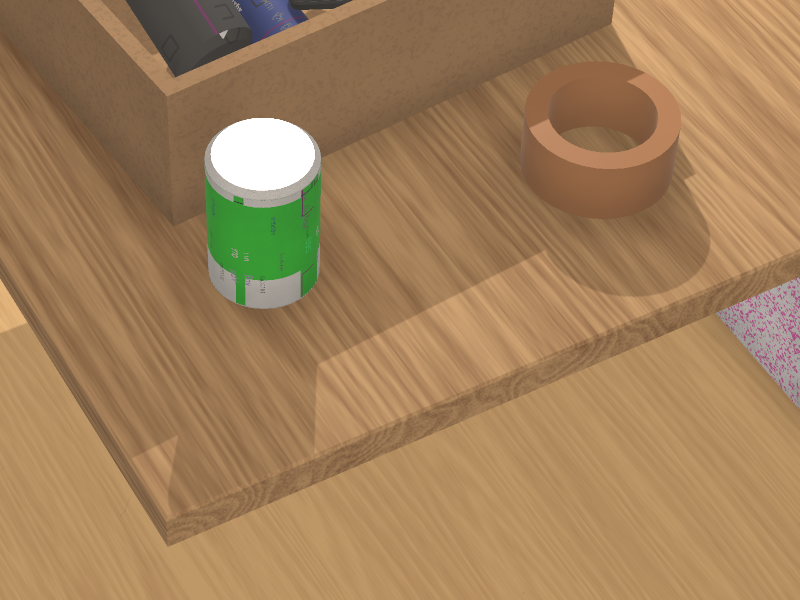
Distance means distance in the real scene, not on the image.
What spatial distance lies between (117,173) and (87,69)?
7.5 centimetres

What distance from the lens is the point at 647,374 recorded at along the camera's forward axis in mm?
2415

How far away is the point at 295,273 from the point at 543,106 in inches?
8.74

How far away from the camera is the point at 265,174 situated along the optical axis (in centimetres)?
153.6

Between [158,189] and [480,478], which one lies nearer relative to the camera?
[158,189]

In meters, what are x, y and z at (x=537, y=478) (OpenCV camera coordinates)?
(0.131, 0.170, 2.322)

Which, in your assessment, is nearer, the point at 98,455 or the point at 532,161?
the point at 532,161

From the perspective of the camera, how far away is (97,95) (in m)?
1.67

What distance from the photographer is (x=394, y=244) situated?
64.98 inches

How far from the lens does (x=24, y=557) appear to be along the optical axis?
2240 mm

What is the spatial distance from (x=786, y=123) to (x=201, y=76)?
1.433ft

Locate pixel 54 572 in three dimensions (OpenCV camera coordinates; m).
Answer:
(-0.316, 0.249, 2.230)

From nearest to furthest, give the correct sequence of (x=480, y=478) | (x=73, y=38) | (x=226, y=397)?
1. (x=226, y=397)
2. (x=73, y=38)
3. (x=480, y=478)

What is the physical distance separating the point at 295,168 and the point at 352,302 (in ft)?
0.39

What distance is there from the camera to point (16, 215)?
1.66 metres

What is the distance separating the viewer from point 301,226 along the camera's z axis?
155.8cm

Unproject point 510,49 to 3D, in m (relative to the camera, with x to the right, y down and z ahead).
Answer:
(0.079, -0.180, 1.755)

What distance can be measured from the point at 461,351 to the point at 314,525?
2.364 feet

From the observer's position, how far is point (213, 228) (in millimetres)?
1570

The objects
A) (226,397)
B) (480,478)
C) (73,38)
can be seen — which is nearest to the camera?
(226,397)

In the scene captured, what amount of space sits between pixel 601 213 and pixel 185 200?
0.930 ft

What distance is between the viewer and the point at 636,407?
2.39 metres

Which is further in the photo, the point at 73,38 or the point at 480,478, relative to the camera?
the point at 480,478
